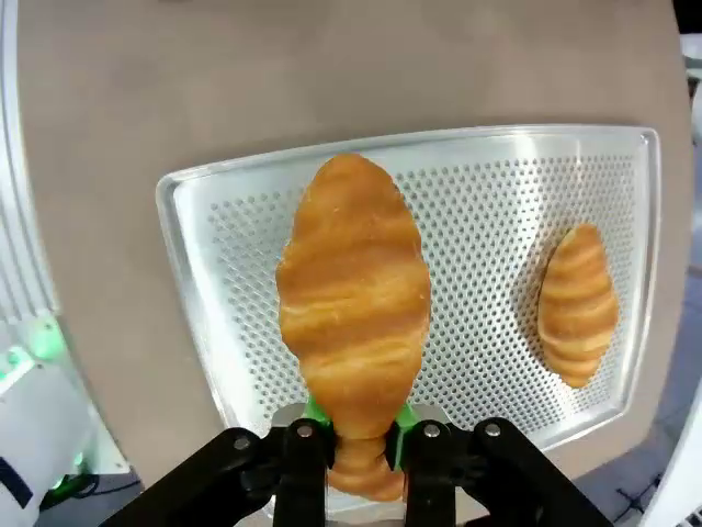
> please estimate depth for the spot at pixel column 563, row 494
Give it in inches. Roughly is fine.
Around 3 inches
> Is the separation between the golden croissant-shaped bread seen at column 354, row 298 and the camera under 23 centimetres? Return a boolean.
True
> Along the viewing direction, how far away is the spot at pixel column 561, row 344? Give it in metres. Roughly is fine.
Around 0.28 metres
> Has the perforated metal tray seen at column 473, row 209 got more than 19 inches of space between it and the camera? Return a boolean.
False
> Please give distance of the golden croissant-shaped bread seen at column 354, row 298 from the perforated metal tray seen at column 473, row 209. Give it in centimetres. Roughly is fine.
Around 19 centimetres
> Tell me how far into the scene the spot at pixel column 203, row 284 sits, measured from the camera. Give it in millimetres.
Around 259 millimetres
